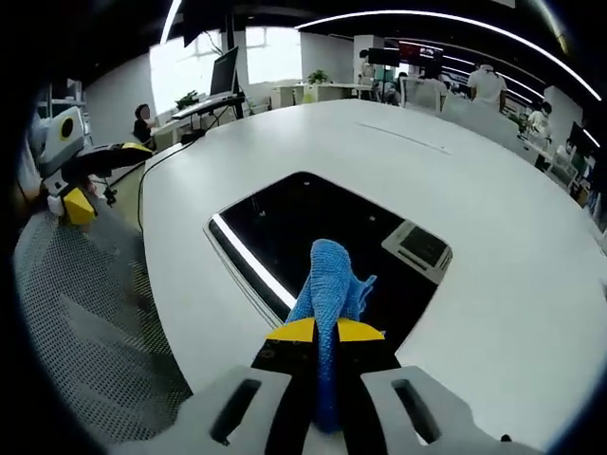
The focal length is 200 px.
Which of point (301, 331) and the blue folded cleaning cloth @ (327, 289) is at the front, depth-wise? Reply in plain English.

That's point (301, 331).

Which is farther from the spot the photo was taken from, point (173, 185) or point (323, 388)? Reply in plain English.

I think point (173, 185).

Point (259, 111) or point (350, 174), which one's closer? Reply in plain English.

Point (350, 174), it seems.

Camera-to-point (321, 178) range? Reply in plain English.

I'd say 26.3 centimeters.

